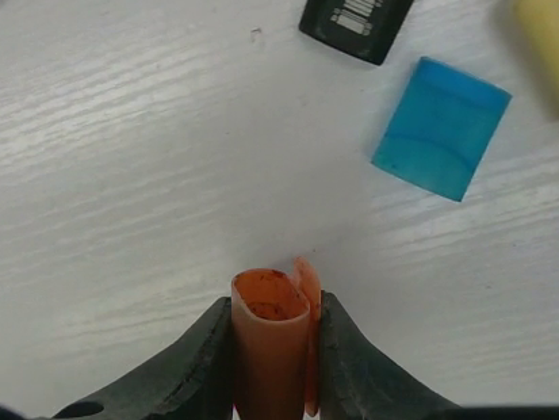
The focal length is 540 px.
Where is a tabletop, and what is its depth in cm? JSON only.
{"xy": [64, 182], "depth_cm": 15.8}
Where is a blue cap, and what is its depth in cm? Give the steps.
Location: (441, 126)
Opposite edges: (414, 184), (466, 75)
Apparent size = √((466 - 414)² + (184 - 75)²) = 121 px
Physical size ≈ 3.0 cm
Distance from the camera = focal length · physical size / apparent size = 540 · 3.0 / 121 = 13.4 cm
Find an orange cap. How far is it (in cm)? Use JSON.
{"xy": [270, 365], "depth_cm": 12.4}
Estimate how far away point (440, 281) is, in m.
0.162
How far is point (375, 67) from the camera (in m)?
0.146
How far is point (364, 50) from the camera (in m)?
0.134
